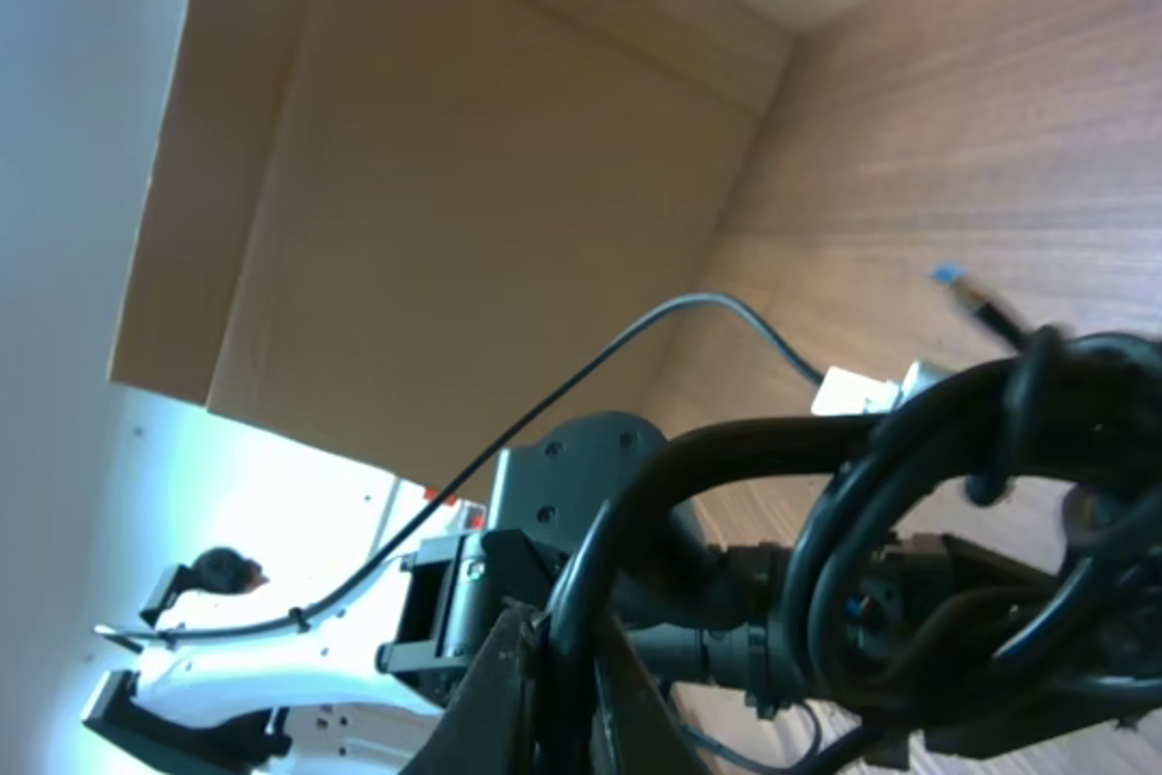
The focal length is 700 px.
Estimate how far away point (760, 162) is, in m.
0.911
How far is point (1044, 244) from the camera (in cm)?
43.7
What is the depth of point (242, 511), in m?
2.328
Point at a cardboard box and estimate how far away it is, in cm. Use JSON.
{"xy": [448, 164], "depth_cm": 93.4}
